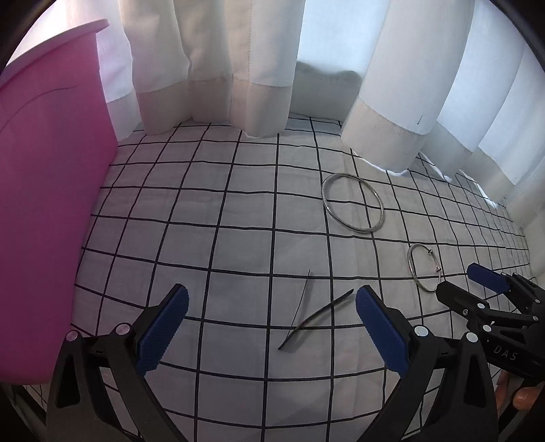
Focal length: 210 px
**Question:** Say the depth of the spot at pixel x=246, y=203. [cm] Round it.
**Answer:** 19 cm.

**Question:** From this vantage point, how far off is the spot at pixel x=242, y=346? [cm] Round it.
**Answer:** 13 cm.

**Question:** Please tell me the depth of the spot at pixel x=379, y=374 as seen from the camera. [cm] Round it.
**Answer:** 12 cm.

